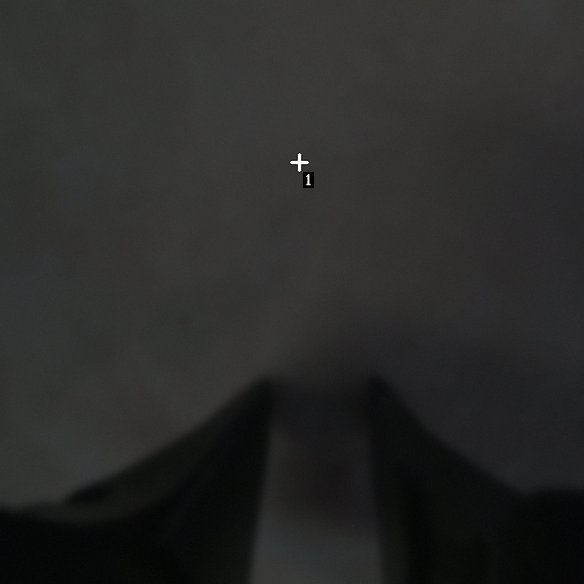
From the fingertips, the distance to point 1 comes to 6 centimetres.
